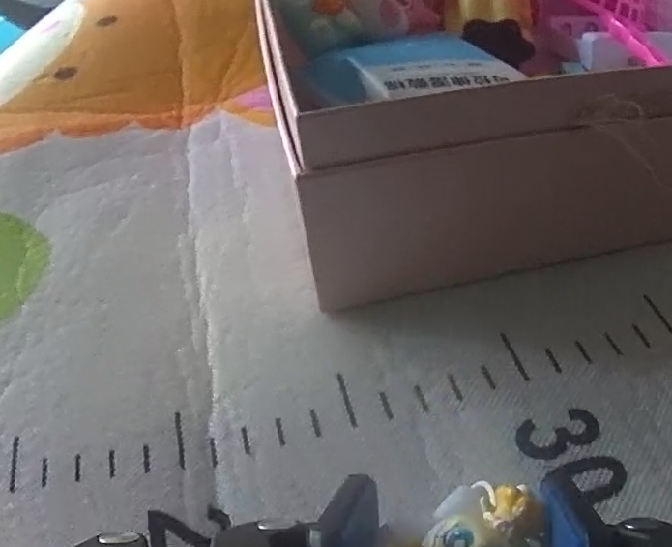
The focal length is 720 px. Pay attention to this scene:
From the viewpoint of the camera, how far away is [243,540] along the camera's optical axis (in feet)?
0.318

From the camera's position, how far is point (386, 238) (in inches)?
8.45

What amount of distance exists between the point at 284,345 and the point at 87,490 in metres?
0.074

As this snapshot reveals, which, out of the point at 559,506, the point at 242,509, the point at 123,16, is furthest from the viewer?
the point at 123,16

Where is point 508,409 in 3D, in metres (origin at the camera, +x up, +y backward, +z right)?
(-0.037, -0.191, 0.046)

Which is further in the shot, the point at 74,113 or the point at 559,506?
the point at 74,113

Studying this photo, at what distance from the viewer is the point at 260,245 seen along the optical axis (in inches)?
10.34

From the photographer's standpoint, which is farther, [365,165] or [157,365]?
[157,365]

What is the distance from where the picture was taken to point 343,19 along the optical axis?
28.5cm

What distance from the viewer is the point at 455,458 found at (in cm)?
18.2

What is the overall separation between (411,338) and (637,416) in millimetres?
71

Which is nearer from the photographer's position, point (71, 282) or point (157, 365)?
point (157, 365)

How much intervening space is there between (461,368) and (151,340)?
0.327ft

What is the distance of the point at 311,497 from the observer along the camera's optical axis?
0.178 meters

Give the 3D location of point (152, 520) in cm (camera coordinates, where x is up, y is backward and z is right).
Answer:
(-6.3, -17.8, -4.9)

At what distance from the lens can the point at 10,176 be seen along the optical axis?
321mm

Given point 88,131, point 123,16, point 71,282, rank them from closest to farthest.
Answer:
point 71,282
point 88,131
point 123,16

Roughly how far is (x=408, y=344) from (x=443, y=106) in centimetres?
7.1

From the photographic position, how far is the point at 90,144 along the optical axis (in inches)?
13.23

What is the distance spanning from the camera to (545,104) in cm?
19.4

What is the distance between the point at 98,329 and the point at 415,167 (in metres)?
0.119

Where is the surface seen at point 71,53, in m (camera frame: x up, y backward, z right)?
(0.133, -0.409, -0.165)

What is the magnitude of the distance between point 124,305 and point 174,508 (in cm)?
8.7
